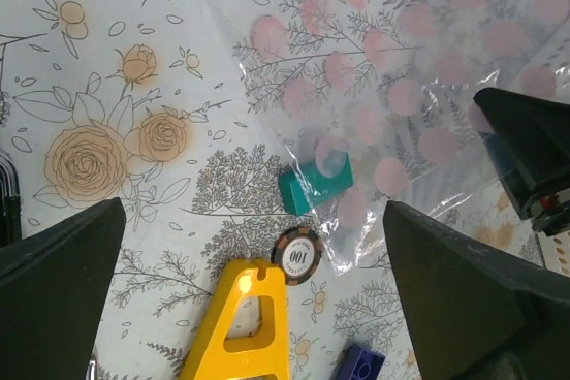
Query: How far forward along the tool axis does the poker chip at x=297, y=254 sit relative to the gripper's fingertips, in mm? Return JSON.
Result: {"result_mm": 58}
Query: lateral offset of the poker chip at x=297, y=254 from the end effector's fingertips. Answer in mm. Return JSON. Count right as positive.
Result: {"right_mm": 28}
